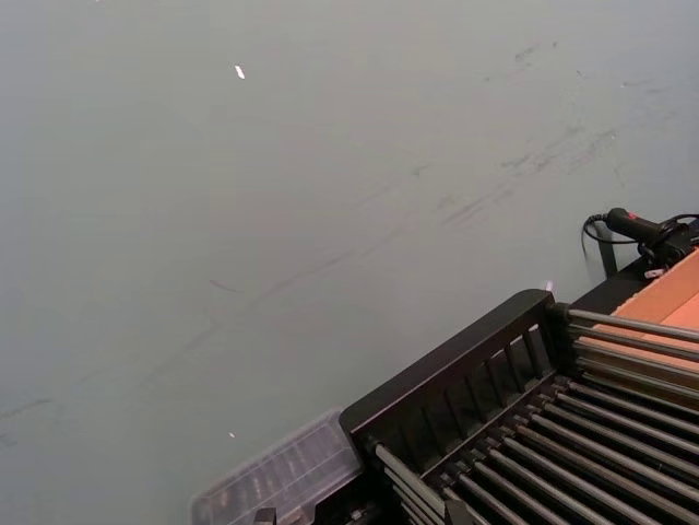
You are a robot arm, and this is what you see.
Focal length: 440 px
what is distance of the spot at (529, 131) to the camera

48.3 centimetres.

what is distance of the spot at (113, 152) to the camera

33.8 centimetres.

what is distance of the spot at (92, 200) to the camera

34.5 centimetres.

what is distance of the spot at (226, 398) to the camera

43.4 centimetres.

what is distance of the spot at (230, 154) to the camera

36.6 centimetres.

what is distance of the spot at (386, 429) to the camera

34.8 centimetres.

